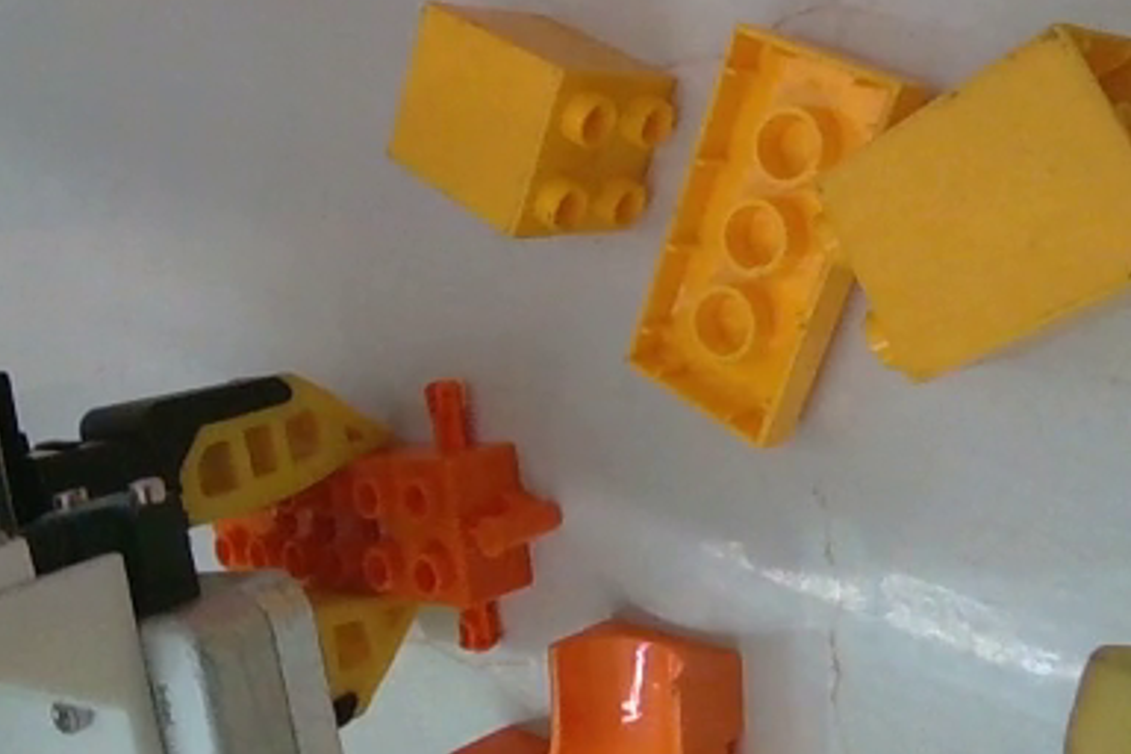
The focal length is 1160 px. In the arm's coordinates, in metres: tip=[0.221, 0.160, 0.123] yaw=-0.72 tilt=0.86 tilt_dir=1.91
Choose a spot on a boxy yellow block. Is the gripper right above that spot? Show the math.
Boxy yellow block: at (1061, 181)
Spot straight below the gripper: (1032, 464)
Offset right in the image ≈ 0.013 m
Offset up in the image ≈ 0.042 m
Image right, in the arm's axes = (cos(yaw), sin(yaw)) = (cos(-0.72), sin(-0.72)) = (0.752, -0.659)
Image up, in the arm's axes = (-sin(yaw), cos(yaw)) = (0.659, 0.752)
Move = offset right · image right + offset up · image up = 0.013 · (0.752, -0.659) + 0.042 · (0.659, 0.752) = (0.037, 0.023) m
Goal = tip + move = (0.221, 0.160) + (0.037, 0.023) = (0.258, 0.183) m
Distance to move = √(0.037² + 0.023²) = 0.044 m
Lined up (within 0.02 m)? 0.044 ≥ 0.02, so no
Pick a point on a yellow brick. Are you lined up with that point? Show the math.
Yellow brick: at (746, 296)
Spot straight below the gripper: (1032, 464)
Offset right in the image ≈ -0.043 m
Offset up in the image ≈ 0.023 m
Image right, in the arm's axes = (cos(yaw), sin(yaw)) = (cos(-0.72), sin(-0.72)) = (0.752, -0.659)
Image up, in the arm's axes = (-sin(yaw), cos(yaw)) = (0.659, 0.752)
Move = offset right · image right + offset up · image up = -0.043 · (0.752, -0.659) + 0.023 · (0.659, 0.752) = (-0.017, 0.046) m
Goal = tip + move = (0.221, 0.160) + (-0.017, 0.046) = (0.204, 0.206) m
Distance to move = √((-0.017)² + 0.046²) = 0.049 m
Lined up (within 0.02 m)? 0.049 ≥ 0.02, so no
